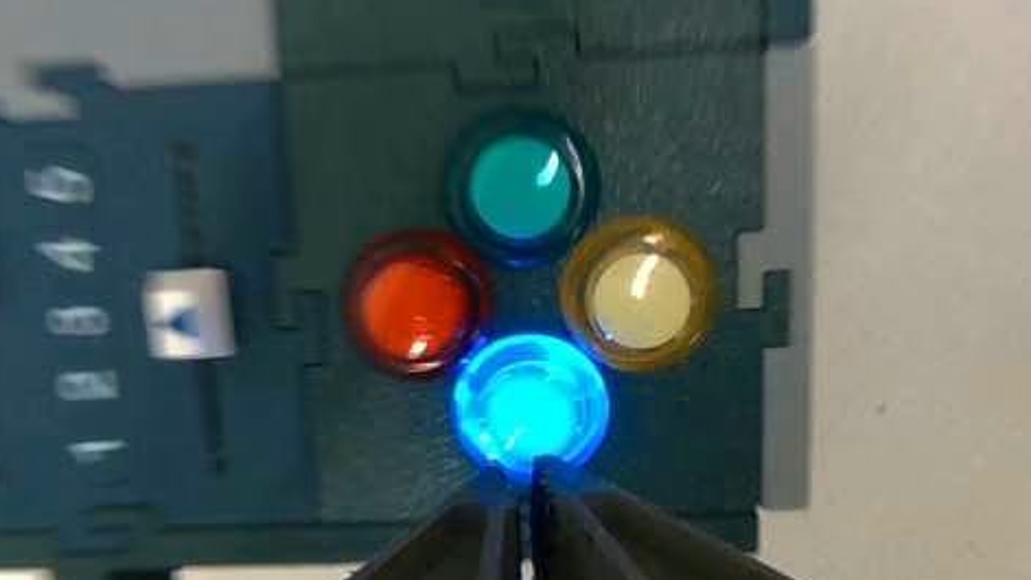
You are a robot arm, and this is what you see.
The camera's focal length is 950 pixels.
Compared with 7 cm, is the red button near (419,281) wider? Nope
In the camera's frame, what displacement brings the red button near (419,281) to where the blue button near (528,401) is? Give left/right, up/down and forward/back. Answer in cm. Right by 2.2 cm, down by 2.5 cm, forward by 0.3 cm
